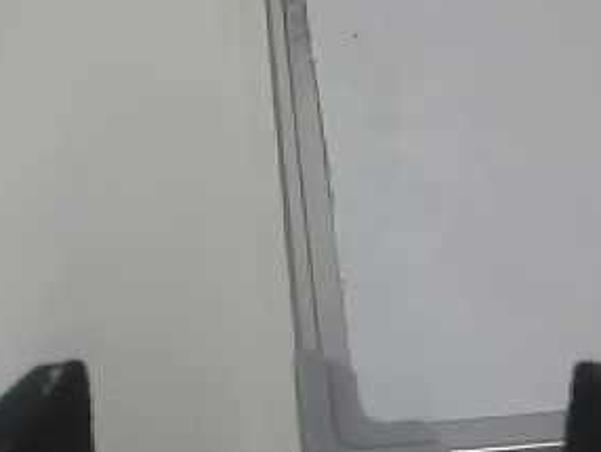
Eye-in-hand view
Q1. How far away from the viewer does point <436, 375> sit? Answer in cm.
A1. 36.6 cm.

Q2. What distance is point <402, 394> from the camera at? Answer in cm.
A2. 36.2 cm.

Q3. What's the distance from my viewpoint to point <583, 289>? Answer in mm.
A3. 384 mm.

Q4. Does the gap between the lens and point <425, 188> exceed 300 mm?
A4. Yes.

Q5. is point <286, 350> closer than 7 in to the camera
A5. No.

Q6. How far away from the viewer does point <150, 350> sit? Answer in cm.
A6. 38.0 cm.

